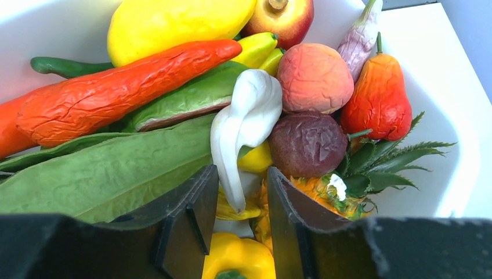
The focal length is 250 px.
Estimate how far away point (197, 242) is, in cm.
10.4
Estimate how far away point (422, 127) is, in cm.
23.5
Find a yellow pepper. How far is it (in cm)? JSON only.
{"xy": [259, 43], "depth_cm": 20.9}
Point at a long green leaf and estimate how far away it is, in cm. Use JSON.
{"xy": [93, 184], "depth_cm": 14.4}
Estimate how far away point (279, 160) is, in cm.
20.2
